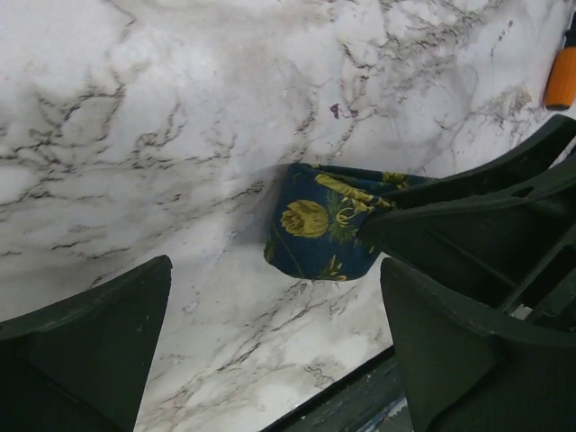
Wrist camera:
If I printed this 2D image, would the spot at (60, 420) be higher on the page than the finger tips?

No.

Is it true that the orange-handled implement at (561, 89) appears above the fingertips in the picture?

Yes.

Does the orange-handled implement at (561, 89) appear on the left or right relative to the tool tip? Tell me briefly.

Pretty sure it's right.

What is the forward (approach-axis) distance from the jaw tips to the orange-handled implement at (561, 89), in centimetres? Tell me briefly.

The orange-handled implement at (561, 89): 27 cm.

